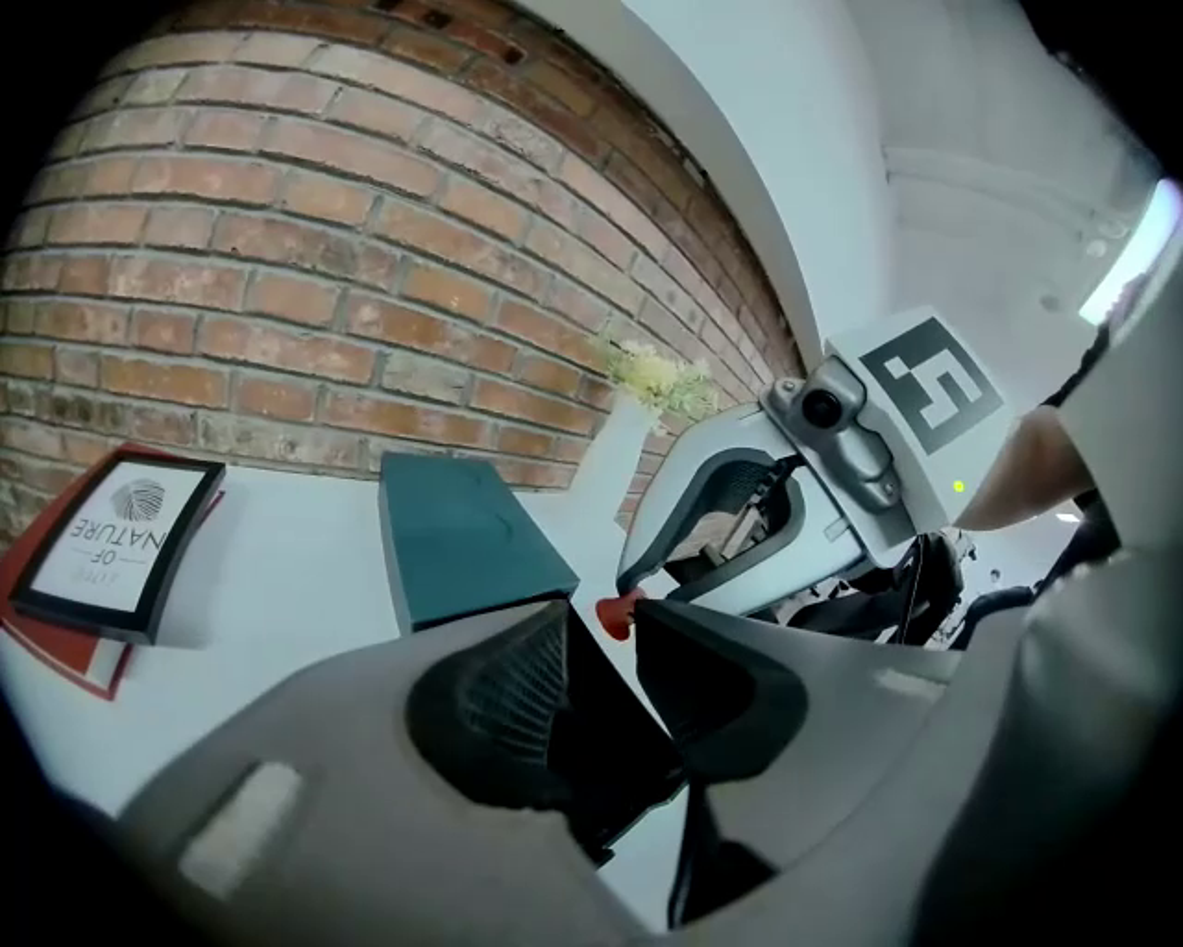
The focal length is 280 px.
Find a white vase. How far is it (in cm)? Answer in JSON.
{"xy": [601, 481], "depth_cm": 44.0}
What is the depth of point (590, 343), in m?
0.451
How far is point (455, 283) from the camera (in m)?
0.294
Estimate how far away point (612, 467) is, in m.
0.434
